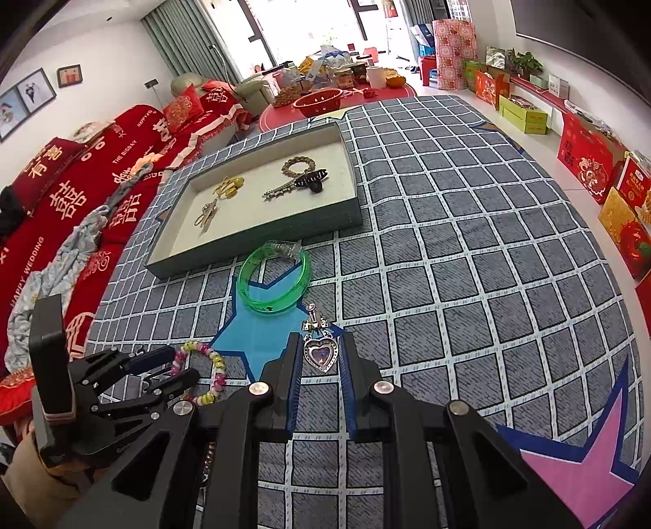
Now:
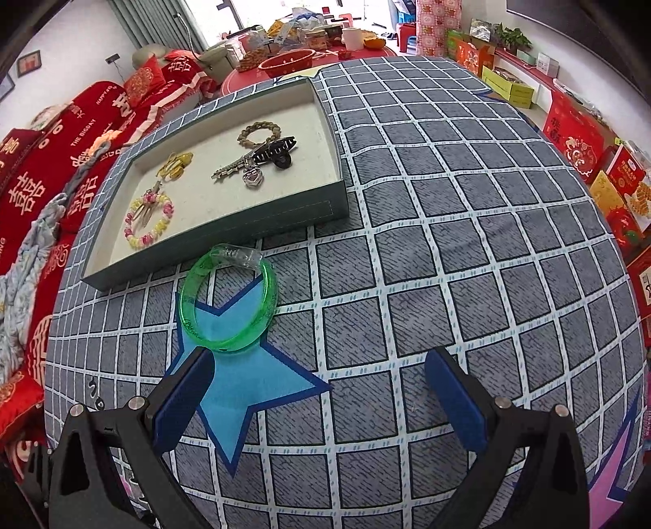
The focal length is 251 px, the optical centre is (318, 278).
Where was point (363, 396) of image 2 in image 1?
[367, 337]
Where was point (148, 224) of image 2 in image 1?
[208, 228]
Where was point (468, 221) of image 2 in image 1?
[449, 224]
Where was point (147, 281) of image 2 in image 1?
[206, 269]
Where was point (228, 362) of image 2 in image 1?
[271, 319]
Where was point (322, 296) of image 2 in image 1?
[342, 274]
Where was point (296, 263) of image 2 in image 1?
[325, 254]
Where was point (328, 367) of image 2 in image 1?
[344, 318]
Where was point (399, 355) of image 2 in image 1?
[393, 310]
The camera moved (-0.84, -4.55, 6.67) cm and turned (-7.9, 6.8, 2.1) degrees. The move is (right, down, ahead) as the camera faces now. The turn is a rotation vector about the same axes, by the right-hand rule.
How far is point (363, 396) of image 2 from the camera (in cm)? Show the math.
Match in image 1: (367, 337)
Lens distortion: too large to triangulate
Estimated depth ≈ 12.2 cm
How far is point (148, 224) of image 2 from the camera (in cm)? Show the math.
Match in image 1: (208, 228)
Lens distortion: too large to triangulate
Estimated depth ≈ 22.8 cm
